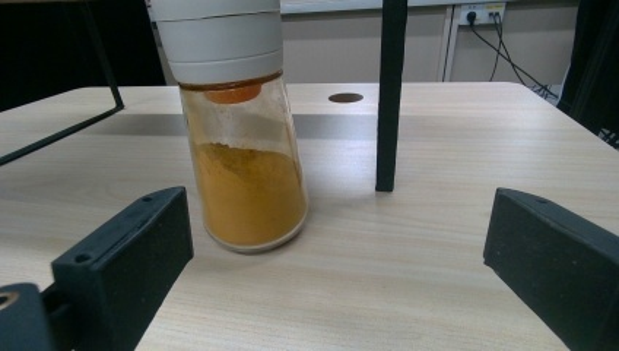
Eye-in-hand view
Need the closer of the spot at pixel 342,100 and the spot at pixel 241,25 to the camera.
(A) the spot at pixel 342,100
(B) the spot at pixel 241,25
(B)
Tell me the distance between the camera and the spot at pixel 70,63.
(A) 46.6 inches
(B) 24.1 inches
(A)
How far back is the spot at pixel 450,227 relative to the spot at pixel 521,281, as seen by the camera?
(A) 29.2 inches
(B) 13.8 inches
(C) 61.6 inches
(D) 6.6 inches
(D)
quick check: the spot at pixel 481,208 or the spot at pixel 479,89 closer to cam?
(A) the spot at pixel 479,89
(B) the spot at pixel 481,208
(B)
What is the true 3D distance from the spot at pixel 479,89 to the spot at pixel 342,100?
(A) 9.2 inches
(B) 14.7 inches
(A)
